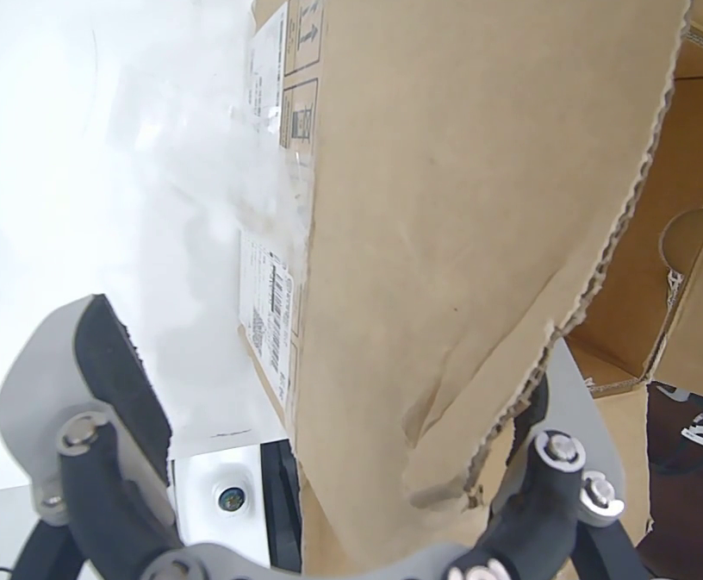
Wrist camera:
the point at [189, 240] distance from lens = 307 mm
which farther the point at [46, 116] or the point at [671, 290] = the point at [671, 290]
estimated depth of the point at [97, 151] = 266 mm
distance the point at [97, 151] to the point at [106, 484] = 266 mm
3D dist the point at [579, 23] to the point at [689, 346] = 357 mm
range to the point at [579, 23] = 70 mm
